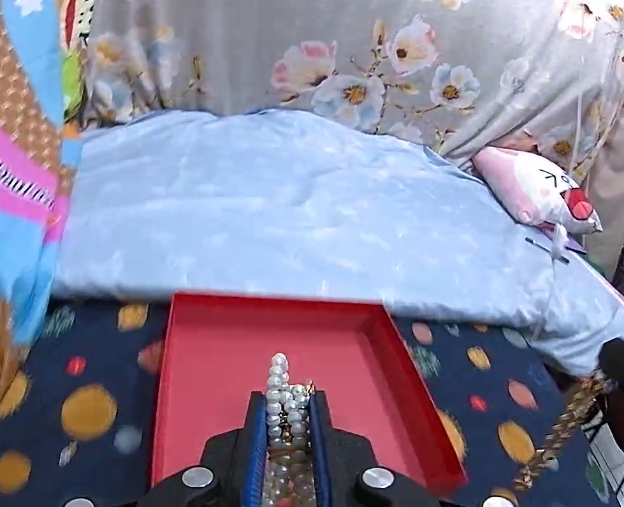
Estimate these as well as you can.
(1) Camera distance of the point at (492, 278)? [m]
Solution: It's roughly 0.64 m from the lens.
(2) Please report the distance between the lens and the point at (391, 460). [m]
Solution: Roughly 0.32 m from the viewpoint.
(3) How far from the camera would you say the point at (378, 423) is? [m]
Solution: The camera is 0.35 m from the point at (378, 423).
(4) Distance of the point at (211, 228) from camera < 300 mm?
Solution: Nope.
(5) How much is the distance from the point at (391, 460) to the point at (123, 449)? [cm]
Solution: Somewhere around 24 cm.
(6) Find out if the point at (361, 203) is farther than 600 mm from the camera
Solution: Yep.
